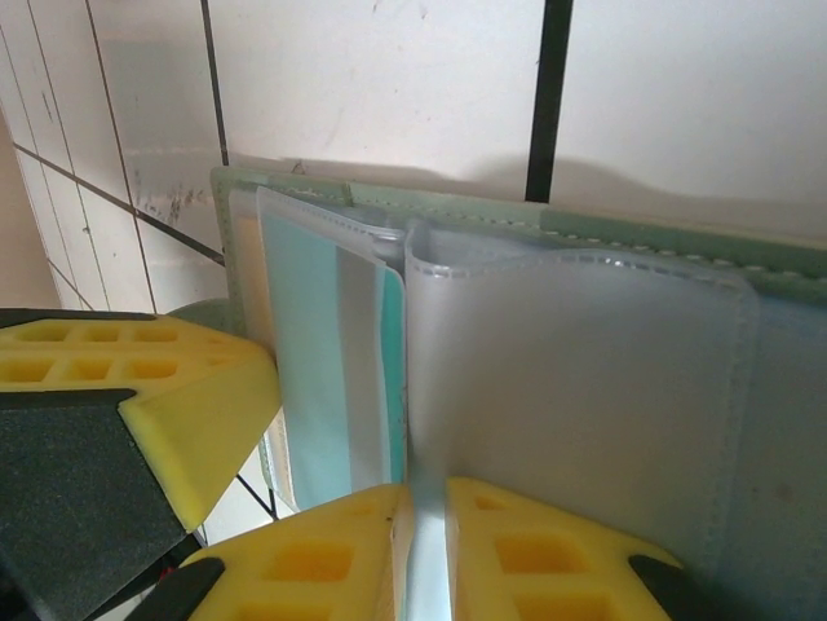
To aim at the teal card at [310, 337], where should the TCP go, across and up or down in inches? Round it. 1 in to the left and 1 in up, then it's aligned.
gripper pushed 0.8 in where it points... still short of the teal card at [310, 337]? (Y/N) Y
